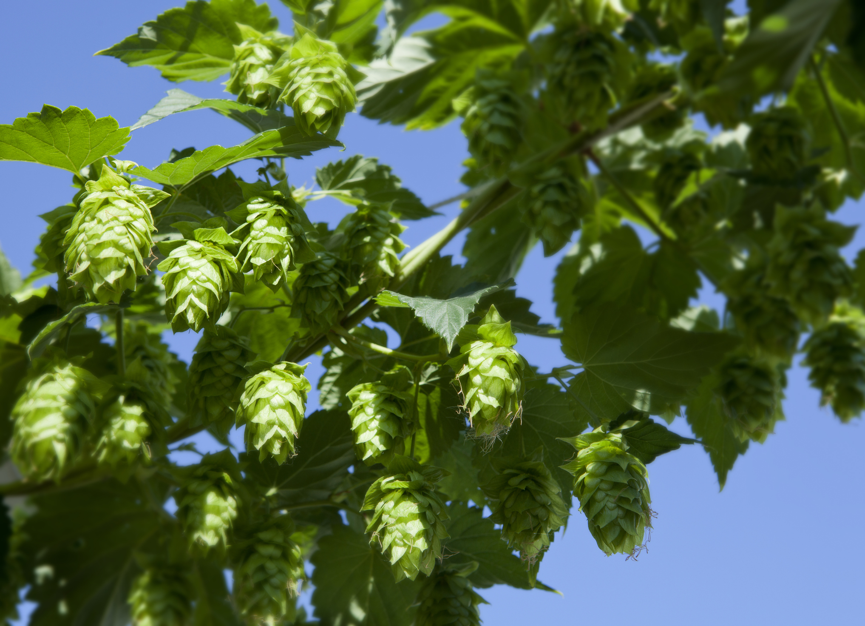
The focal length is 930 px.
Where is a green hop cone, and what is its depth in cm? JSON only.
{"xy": [112, 236], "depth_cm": 30.9}
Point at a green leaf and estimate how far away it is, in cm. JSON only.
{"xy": [235, 154], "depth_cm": 35.4}
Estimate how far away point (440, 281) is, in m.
0.40
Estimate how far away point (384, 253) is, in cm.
36.6
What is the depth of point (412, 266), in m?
0.39
